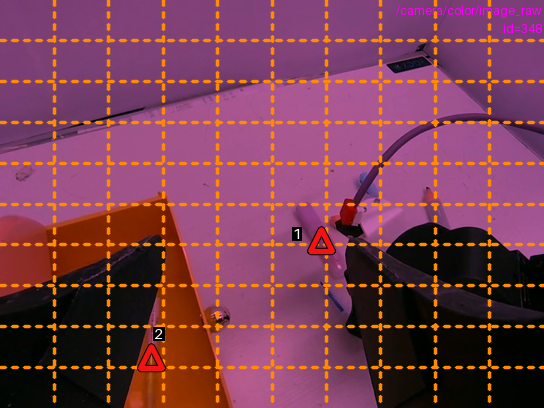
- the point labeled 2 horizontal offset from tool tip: Left by 9.4 cm.
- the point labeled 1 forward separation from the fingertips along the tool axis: 17.5 cm.
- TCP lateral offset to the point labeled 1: Right by 8.1 cm.
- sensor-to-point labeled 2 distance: 28.9 cm.
